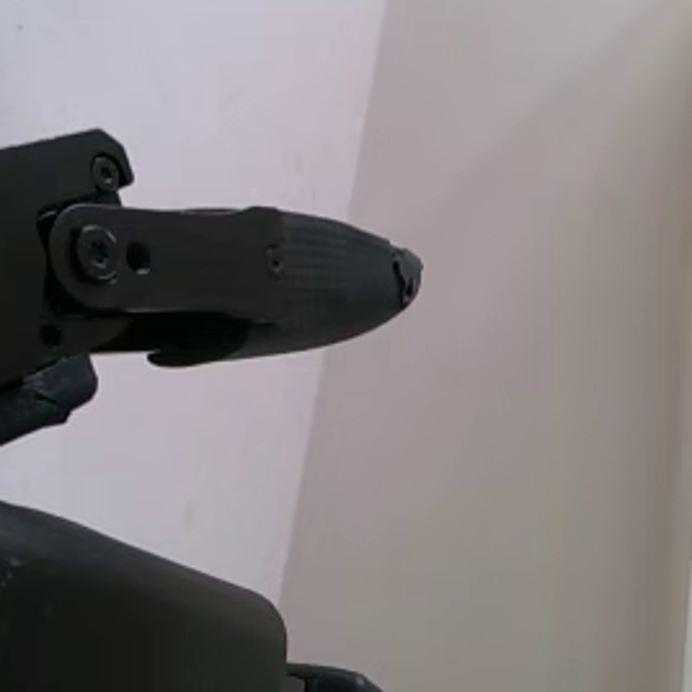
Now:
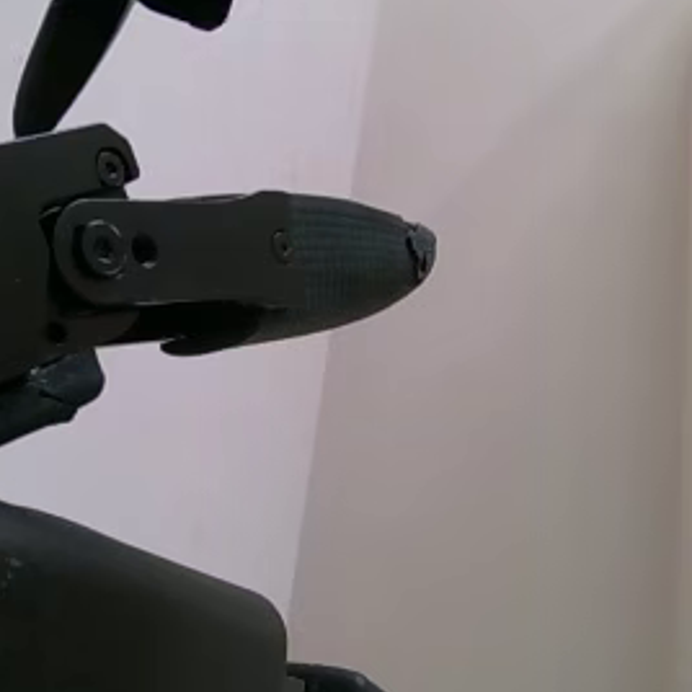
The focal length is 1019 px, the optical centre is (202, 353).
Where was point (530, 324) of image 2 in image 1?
[530, 318]
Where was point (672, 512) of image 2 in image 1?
[666, 511]
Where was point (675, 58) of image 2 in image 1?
[684, 55]
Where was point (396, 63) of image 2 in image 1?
[403, 53]
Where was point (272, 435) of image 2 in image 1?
[267, 421]
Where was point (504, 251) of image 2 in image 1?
[506, 245]
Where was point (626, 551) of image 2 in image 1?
[618, 548]
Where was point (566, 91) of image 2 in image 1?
[574, 86]
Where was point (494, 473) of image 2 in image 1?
[489, 467]
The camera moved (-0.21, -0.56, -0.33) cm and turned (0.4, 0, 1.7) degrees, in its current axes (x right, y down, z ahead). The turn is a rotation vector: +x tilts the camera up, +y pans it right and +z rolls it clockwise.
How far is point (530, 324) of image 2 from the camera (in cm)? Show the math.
In image 1: (530, 318)
Lens distortion: small
With the camera's turn undone = (530, 318) rotated by (-0.4, 0, -1.7) degrees = (529, 315)
Parallax in y = 315 - 324 = -9 px, too small to triangulate
Estimated depth ≈ 67.5 cm
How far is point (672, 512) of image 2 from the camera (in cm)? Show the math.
In image 1: (666, 511)
Lens distortion: small
With the camera's turn undone = (666, 511) rotated by (-0.4, 0, -1.7) degrees = (671, 504)
Parallax in y = 504 - 512 = -8 px, too small to triangulate
Estimated depth ≈ 61.5 cm
